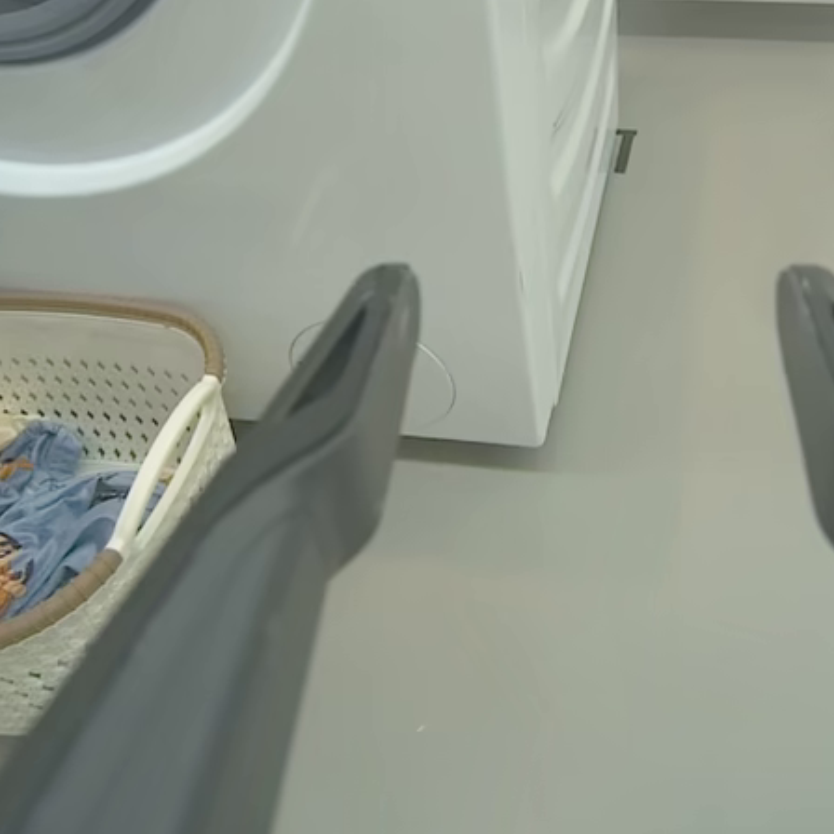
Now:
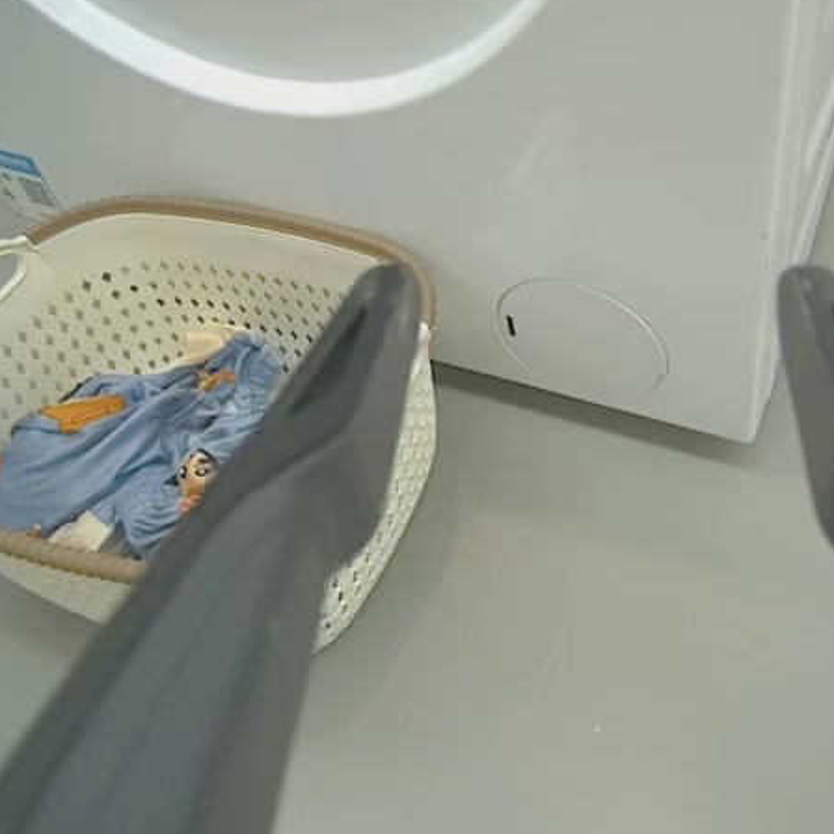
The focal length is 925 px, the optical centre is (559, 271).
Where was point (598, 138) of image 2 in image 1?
[354, 186]
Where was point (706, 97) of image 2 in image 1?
[441, 140]
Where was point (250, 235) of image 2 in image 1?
[34, 319]
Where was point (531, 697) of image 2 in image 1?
[361, 716]
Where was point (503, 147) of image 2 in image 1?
[269, 205]
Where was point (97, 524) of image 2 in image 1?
out of view
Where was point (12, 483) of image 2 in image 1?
out of view
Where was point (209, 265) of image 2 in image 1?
out of view
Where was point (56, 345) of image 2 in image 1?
out of view
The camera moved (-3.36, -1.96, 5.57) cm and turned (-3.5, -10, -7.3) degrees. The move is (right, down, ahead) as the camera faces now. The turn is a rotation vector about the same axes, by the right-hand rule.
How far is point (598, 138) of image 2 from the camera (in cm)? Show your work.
Same point in image 1: (354, 186)
Lens distortion: small
Corrected for the turn = (354, 186) rotated by (3.5, 10, 7.3) degrees = (533, 116)
Disparity in x = 533 − 598 = -65 px
Pixels from centre = 533 − 559 = -26 px
Depth = (focal length × move right − pixels from centre × move ahead) ÷ disparity = (925 × (-3.36) − (-26) × 5.57) ÷ (-65) = (-3108 − (-144.82)) ÷ (-65) = -2963.18 ÷ (-65) = 45.6 cm
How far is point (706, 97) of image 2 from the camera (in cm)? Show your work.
Same point in image 1: (441, 140)
Lens distortion: small
Corrected for the turn = (441, 140) rotated by (3.5, 10, 7.3) degrees = (624, 79)
Disparity in x = 624 − 706 = -82 px
Pixels from centre = 624 − 559 = 65 px
Depth = (focal length × move right − pixels from centre × move ahead) ÷ disparity = (925 × (-3.36) − 65 × 5.57) ÷ (-82) = (-3108 − 362.05) ÷ (-82) = -3470.05 ÷ (-82) = 42.3 cm
